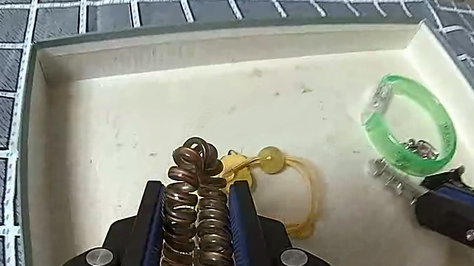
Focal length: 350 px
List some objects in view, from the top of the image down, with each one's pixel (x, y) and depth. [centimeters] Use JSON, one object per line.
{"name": "green plastic bracelet", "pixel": [380, 135], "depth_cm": 18.9}
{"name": "yellow string bracelet", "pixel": [270, 160], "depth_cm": 16.9}

